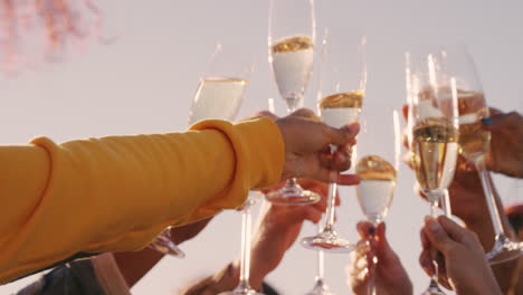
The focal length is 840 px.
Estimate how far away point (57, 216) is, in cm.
61.6
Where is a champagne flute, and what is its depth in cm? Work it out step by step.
Location: (338, 115)
Opposite edges: (329, 249), (340, 35)
Apparent size = sqrt((340 - 329)^2 + (249 - 35)^2) = 214 px
Physical size ≈ 24.0 cm
Depth = focal length * physical size / apparent size = 840 * 24.0 / 214 = 94.2 cm
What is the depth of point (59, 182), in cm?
61.4
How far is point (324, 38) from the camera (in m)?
0.980
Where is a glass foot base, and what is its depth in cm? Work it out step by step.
Location: (327, 243)
Opposite edges: (302, 240), (354, 246)
Apparent size = sqrt((354 - 302)^2 + (246 - 240)^2) = 52 px
Physical size ≈ 5.4 cm
Depth = focal length * physical size / apparent size = 840 * 5.4 / 52 = 87.2 cm
